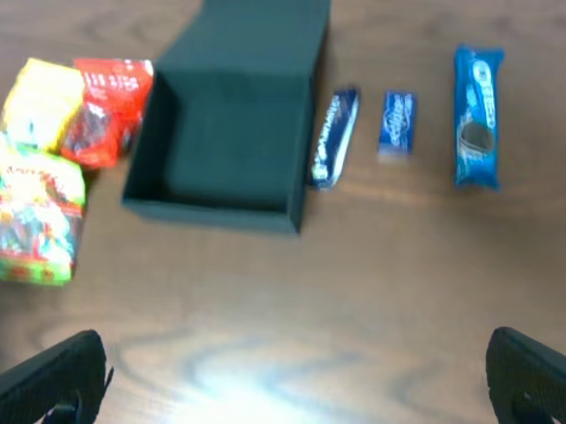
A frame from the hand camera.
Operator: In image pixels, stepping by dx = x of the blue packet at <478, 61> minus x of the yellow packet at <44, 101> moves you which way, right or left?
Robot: right
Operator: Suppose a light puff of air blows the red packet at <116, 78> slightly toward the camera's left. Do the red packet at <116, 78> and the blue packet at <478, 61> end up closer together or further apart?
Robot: further apart
